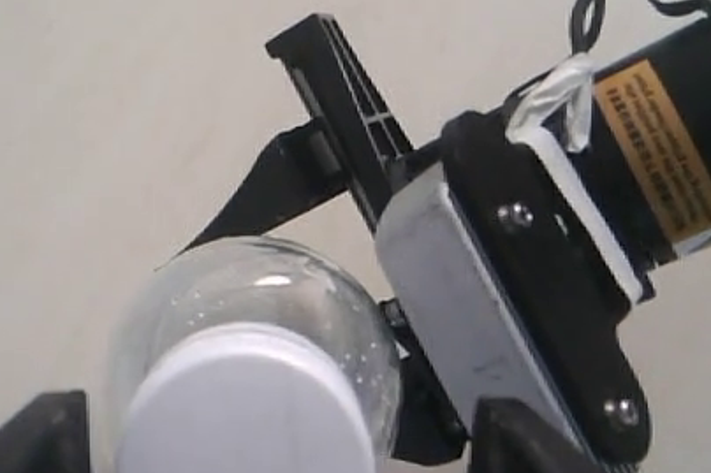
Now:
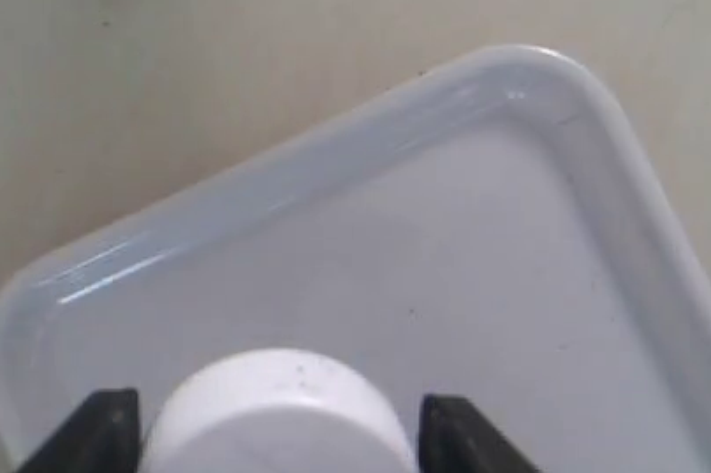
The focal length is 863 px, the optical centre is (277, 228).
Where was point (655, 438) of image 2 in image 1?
out of view
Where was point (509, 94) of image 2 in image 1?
out of view
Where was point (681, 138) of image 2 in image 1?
out of view
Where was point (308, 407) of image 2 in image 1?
moved
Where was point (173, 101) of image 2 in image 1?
out of view
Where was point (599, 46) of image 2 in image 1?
out of view
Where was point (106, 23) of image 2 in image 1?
hidden
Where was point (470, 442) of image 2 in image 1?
on the gripper
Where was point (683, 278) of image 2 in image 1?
out of view
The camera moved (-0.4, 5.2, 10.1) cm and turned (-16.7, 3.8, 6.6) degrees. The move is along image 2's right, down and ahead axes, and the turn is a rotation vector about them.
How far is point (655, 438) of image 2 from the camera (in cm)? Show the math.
Match in image 1: out of view, so can't triangulate
Estimated depth ≈ 24.6 cm
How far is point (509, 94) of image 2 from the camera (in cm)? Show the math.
Match in image 1: out of view, so can't triangulate
Estimated depth ≈ 25.0 cm
